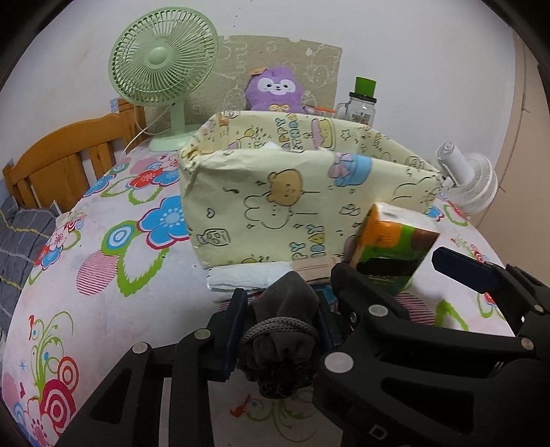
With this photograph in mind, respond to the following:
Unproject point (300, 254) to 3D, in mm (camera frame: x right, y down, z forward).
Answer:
(18, 11, 163)

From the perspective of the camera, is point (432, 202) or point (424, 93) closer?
point (432, 202)

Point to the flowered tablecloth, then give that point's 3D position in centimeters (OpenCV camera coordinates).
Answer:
(113, 261), at (-16.3, 2.1, 16.5)

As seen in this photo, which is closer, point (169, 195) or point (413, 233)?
point (413, 233)

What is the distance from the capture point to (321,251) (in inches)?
6.41

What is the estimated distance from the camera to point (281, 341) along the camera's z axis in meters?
0.077

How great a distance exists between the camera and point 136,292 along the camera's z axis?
5.72 inches

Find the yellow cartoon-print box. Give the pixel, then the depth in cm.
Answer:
[275,199], 12.3 cm

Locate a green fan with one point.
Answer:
(161, 72)

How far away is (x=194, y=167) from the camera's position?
99 millimetres

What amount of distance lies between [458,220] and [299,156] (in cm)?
35.2

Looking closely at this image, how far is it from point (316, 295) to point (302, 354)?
31 mm

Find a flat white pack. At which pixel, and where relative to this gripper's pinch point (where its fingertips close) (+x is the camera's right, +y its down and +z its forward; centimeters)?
(248, 276), offset (-1.9, -1.0, 0.8)

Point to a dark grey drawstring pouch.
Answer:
(278, 330)

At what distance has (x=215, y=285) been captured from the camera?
0.136 m

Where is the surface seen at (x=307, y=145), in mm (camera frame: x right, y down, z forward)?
(38, -119, 245)

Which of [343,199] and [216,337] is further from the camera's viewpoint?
[343,199]

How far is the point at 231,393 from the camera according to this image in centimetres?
10.2

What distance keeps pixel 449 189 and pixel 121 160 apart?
3.356 feet

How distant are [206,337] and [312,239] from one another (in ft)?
0.341

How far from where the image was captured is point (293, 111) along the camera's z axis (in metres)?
0.421

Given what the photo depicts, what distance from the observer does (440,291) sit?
164mm
